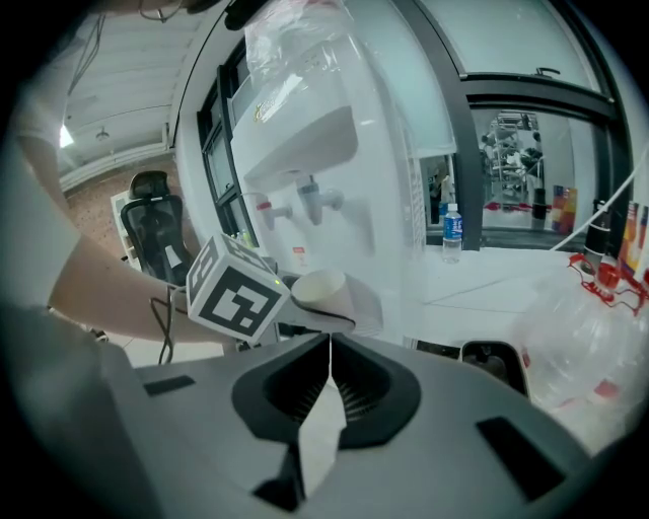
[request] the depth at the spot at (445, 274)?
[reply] 43.1cm
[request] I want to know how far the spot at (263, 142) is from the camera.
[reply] 18.0cm
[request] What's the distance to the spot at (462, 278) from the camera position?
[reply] 38.6cm
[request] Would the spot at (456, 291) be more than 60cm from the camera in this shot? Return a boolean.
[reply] false
